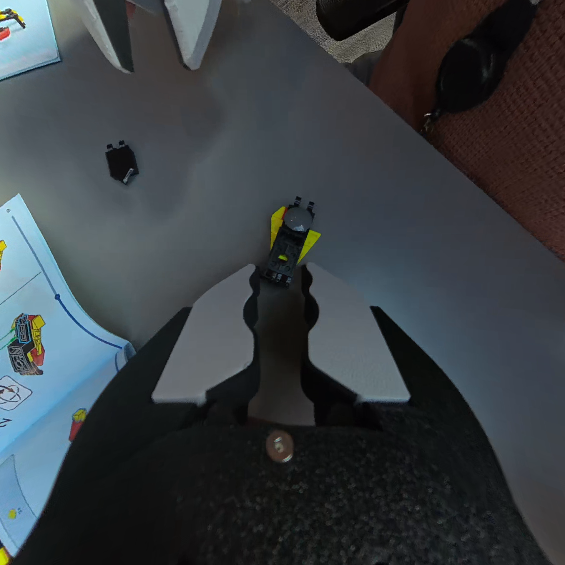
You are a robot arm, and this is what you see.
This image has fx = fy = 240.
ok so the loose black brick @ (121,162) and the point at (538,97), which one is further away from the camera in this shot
The loose black brick @ (121,162).

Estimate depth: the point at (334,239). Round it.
Approx. 6 in.

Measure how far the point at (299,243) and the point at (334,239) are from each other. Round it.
Approx. 1 in.

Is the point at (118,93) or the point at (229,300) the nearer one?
The point at (229,300).

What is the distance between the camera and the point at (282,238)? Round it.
Approx. 6 in.

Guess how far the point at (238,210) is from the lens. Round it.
Approx. 6 in.

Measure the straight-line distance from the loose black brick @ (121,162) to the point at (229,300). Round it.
Approx. 5 in.

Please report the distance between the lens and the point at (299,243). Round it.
Approx. 6 in.

